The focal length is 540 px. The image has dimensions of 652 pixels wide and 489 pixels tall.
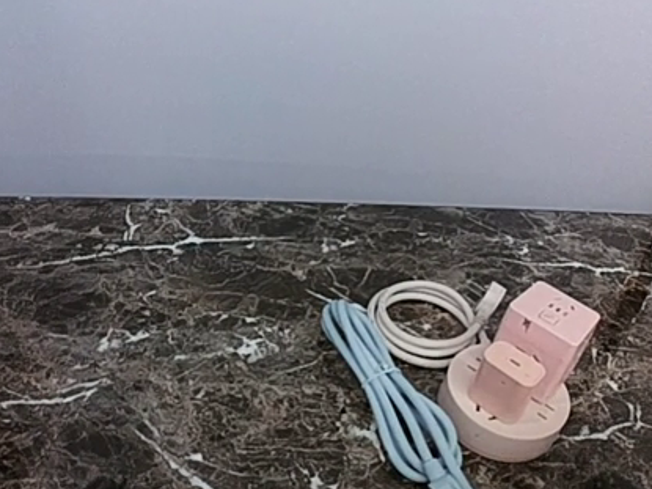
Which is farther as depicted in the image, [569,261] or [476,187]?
[476,187]

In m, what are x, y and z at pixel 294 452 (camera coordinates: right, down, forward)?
(-0.022, 0.139, 0.344)

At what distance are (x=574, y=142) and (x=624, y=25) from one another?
0.609 feet

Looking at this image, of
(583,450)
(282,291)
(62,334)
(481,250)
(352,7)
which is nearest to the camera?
(583,450)

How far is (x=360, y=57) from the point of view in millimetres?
587

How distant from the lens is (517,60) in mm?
624

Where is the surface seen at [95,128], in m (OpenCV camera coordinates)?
(-0.263, -0.130, 0.565)

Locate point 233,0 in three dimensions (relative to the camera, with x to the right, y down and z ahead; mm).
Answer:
(-99, -254, 522)

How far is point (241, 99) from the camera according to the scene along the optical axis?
58.7cm

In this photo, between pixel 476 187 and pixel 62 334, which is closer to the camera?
pixel 62 334

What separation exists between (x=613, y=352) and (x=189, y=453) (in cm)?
40.1

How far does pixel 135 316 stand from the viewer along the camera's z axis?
0.431 meters

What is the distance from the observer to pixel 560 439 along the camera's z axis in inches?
14.76

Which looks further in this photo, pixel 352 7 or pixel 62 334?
pixel 352 7

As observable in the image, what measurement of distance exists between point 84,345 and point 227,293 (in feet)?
0.452

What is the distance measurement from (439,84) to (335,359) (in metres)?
0.370

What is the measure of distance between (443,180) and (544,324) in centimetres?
37.8

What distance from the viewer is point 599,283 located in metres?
0.580

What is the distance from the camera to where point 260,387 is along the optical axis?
390 millimetres

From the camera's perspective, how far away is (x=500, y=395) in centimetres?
34.3

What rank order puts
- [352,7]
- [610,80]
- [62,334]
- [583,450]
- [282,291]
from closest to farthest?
[583,450] → [62,334] → [282,291] → [352,7] → [610,80]

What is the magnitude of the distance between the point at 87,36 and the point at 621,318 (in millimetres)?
650

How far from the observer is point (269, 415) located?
0.368m
